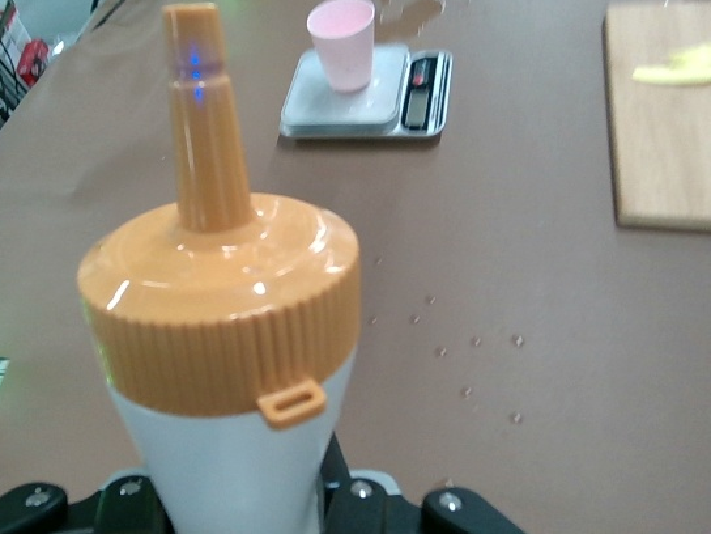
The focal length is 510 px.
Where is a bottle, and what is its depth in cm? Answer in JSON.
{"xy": [221, 297], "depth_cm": 7.3}
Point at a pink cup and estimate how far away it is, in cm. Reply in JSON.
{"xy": [340, 22], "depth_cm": 57.5}
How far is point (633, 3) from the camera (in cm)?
62.1
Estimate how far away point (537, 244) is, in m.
0.497
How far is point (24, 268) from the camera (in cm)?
64.6
